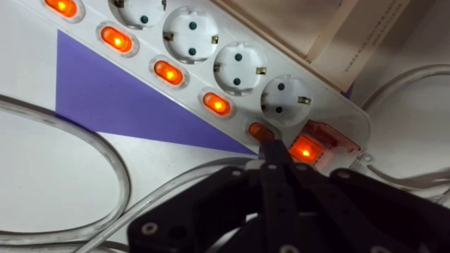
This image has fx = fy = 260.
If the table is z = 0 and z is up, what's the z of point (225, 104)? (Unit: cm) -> 4.1
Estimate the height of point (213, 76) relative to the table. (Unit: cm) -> 4.0
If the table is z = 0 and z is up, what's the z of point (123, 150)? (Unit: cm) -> 0.0
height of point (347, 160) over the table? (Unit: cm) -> 4.9
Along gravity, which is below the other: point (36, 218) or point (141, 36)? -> point (36, 218)
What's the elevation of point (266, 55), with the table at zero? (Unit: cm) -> 3.9
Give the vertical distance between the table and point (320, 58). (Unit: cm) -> 3.0
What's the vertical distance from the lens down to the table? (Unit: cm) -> 23.2
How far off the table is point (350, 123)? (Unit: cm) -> 4.3
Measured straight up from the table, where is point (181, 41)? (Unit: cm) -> 2.5
